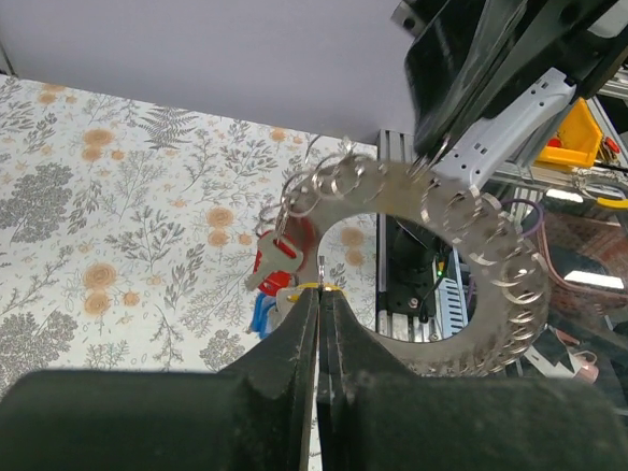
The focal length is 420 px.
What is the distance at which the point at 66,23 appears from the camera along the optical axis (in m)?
0.740

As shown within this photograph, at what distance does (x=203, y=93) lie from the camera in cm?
81.4

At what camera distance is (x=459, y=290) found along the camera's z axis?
61.7cm

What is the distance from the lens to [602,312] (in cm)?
64.9

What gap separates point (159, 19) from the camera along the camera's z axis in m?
0.717

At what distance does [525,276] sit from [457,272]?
1.631ft

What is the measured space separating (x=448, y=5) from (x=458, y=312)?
18.70 inches

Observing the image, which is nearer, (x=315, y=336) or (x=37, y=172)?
(x=315, y=336)

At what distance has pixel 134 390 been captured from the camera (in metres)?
0.033

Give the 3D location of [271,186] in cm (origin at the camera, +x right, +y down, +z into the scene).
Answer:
(-6.9, -8.0, 69.6)

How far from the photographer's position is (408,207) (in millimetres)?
165

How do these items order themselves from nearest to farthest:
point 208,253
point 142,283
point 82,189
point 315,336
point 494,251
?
point 315,336 → point 494,251 → point 142,283 → point 208,253 → point 82,189

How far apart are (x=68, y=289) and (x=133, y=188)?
0.187 meters

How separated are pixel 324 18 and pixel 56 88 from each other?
499 millimetres

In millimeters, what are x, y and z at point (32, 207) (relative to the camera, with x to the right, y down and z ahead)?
(-397, -40, 599)

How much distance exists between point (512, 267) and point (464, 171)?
371mm

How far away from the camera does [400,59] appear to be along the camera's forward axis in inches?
28.62

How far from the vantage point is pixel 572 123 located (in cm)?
89.2

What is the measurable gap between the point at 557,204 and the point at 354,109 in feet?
1.441

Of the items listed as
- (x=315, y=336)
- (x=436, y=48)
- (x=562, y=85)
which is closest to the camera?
(x=315, y=336)

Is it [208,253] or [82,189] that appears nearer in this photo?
[208,253]

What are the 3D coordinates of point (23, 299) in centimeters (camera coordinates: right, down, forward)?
(-35.2, 7.8, 51.1)
